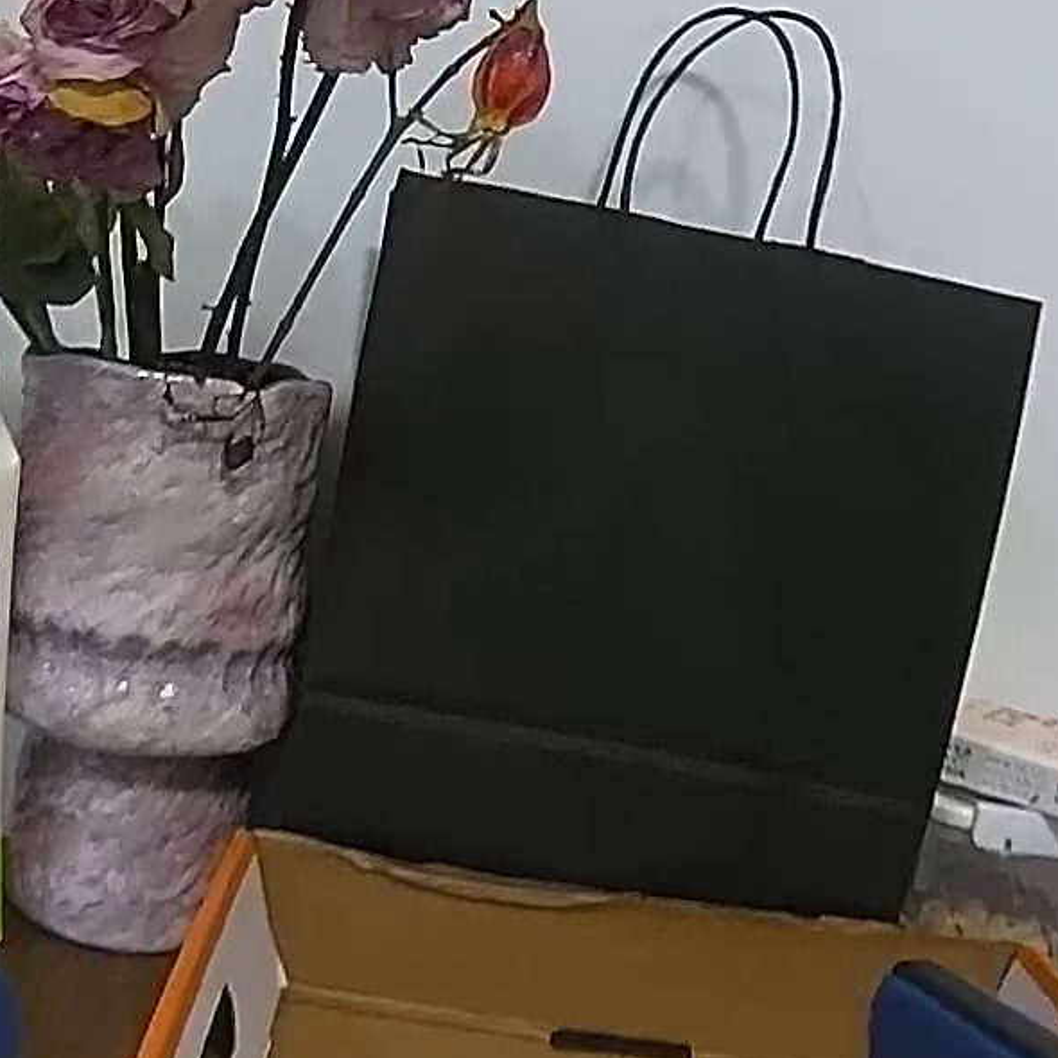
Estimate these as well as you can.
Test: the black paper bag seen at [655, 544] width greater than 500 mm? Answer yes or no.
No
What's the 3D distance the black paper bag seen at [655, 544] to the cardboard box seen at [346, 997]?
Around 219 mm
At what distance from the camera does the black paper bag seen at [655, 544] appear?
Around 500 mm
